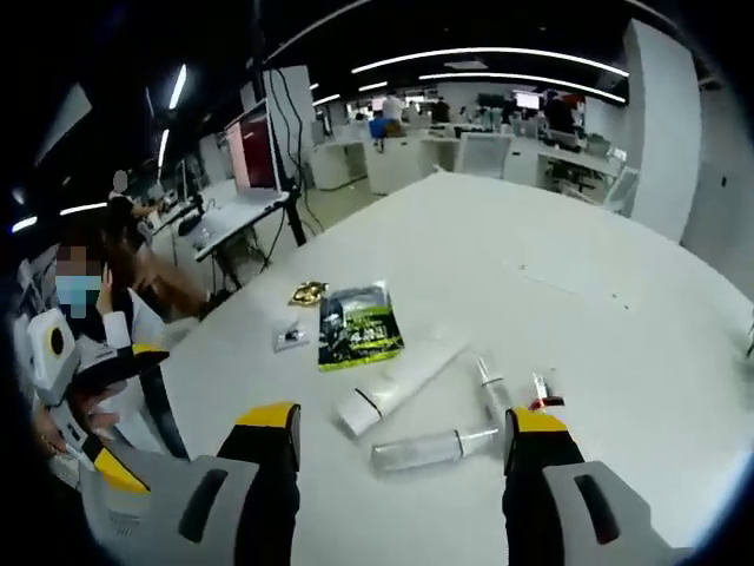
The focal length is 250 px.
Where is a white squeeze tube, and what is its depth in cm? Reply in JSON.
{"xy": [420, 362], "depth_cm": 28.3}
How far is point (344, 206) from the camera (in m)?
2.83
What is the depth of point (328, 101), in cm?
419.4
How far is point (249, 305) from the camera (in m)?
0.43
